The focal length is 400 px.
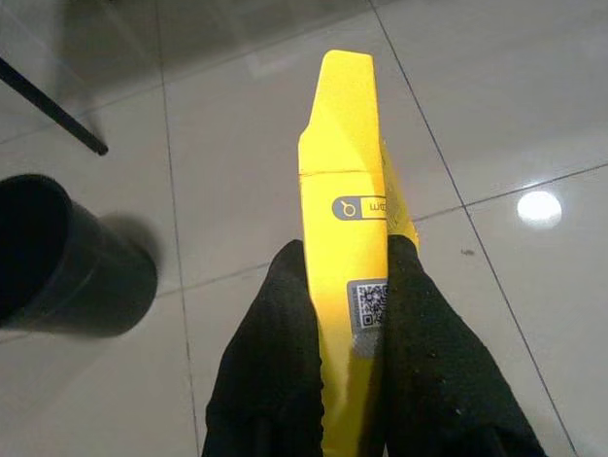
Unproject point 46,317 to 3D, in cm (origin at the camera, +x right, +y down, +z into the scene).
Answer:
(-42.5, 14.6, 65.1)

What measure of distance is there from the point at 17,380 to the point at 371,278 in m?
1.081

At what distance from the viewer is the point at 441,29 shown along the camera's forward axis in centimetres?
89.6

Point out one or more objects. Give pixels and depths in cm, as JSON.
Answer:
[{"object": "flat yellow packet", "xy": [349, 200], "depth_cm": 8.8}]

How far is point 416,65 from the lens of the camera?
0.880 metres

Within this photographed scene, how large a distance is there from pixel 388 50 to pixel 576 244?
0.568 m

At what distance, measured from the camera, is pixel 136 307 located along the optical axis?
81.3cm

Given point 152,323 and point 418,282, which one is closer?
point 418,282

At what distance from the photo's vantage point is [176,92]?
3.423ft

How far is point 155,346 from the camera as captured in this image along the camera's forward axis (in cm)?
82.1

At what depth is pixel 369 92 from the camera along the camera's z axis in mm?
101

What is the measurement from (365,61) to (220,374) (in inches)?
3.47

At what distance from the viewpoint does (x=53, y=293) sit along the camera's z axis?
61.5cm

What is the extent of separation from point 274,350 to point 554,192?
79.9 centimetres

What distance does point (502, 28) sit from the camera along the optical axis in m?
0.862

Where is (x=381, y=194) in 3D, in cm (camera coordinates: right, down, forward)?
(1.7, -0.8, 8.9)

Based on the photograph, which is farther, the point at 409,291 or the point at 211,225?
the point at 211,225
